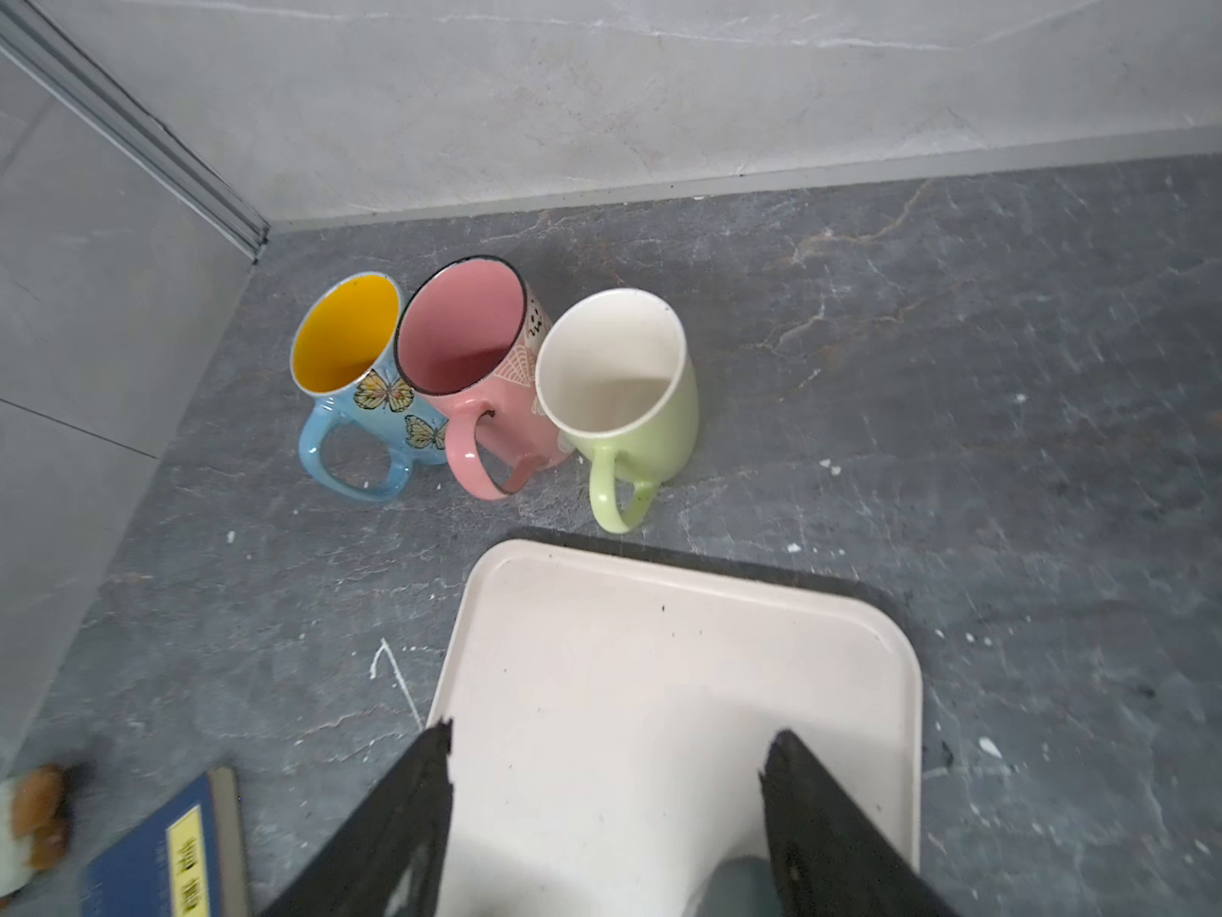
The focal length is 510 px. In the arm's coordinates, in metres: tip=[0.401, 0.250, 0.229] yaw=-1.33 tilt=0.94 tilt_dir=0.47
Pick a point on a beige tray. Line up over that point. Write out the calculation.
Beige tray: at (627, 676)
Spot straight below the gripper: (731, 731)
Error right in the picture ≈ -0.059 m
Error up in the picture ≈ 0.027 m
Picture right, in the arm's axes = (cos(yaw), sin(yaw)) = (cos(-1.33), sin(-1.33)) = (0.238, -0.971)
Picture up, in the arm's axes = (-sin(yaw), cos(yaw)) = (0.971, 0.238)
Move = error right × picture right + error up × picture up = -0.059 × (0.238, -0.971) + 0.027 × (0.971, 0.238) = (0.012, 0.064) m
New position = tip + move = (0.401, 0.250) + (0.012, 0.064) = (0.413, 0.314) m
Length of the move = √(0.012² + 0.064²) = 0.065 m
Lined up before the move (within 0.02 m)? 0.065 ≥ 0.02, so no
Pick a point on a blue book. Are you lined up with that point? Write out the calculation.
Blue book: at (174, 870)
Spot straight below the gripper: (731, 731)
Error right in the picture ≈ -0.369 m
Error up in the picture ≈ -0.082 m
Picture right, in the arm's axes = (cos(yaw), sin(yaw)) = (cos(-1.33), sin(-1.33)) = (0.238, -0.971)
Picture up, in the arm's axes = (-sin(yaw), cos(yaw)) = (0.971, 0.238)
Move = error right × picture right + error up × picture up = -0.369 × (0.238, -0.971) + (-0.082) × (0.971, 0.238) = (-0.167, 0.339) m
New position = tip + move = (0.401, 0.250) + (-0.167, 0.339) = (0.234, 0.589) m
Length of the move = √((-0.167)² + 0.339²) = 0.378 m
Lined up (within 0.02 m)? 0.378 ≥ 0.02, so no
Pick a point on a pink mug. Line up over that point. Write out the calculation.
Pink mug: at (474, 322)
Spot straight below the gripper: (731, 731)
Error right in the picture ≈ -0.135 m
Error up in the picture ≈ 0.221 m
Picture right, in the arm's axes = (cos(yaw), sin(yaw)) = (cos(-1.33), sin(-1.33)) = (0.238, -0.971)
Picture up, in the arm's axes = (-sin(yaw), cos(yaw)) = (0.971, 0.238)
Move = error right × picture right + error up × picture up = -0.135 × (0.238, -0.971) + 0.221 × (0.971, 0.238) = (0.182, 0.184) m
New position = tip + move = (0.401, 0.250) + (0.182, 0.184) = (0.583, 0.434) m
Length of the move = √(0.182² + 0.184²) = 0.259 m
Lined up before the move (within 0.02 m)? 0.259 ≥ 0.02, so no
